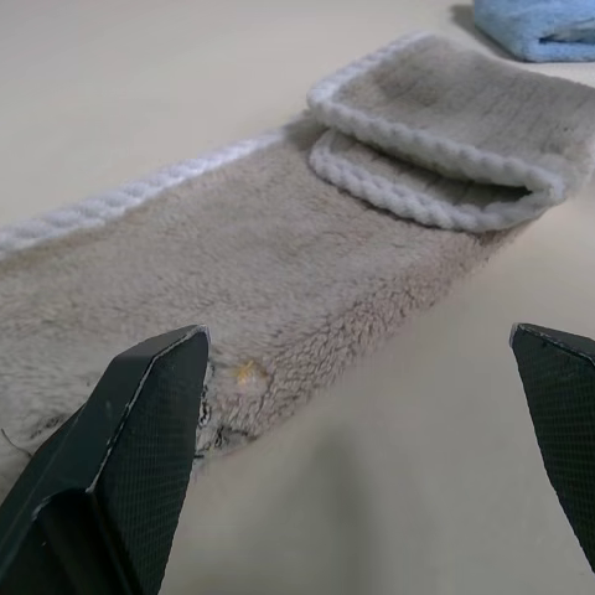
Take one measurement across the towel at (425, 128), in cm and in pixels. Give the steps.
True size: about 12.0 cm
Endpoints: (312, 90), (585, 182)
Size in the image = sqrt((585 - 312)^2 + (182 - 90)^2) = 288 px
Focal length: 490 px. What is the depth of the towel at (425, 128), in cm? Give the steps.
Depth = focal length * true size / size in the image = 490 * 12.0 / 288 = 20.4 cm
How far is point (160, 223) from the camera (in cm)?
17.6
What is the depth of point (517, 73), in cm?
23.3
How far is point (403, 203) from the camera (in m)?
0.190
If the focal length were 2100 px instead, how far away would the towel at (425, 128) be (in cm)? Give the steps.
Depth = focal length * true size / size in the image = 2100 * 12.0 / 288 = 87.5 cm
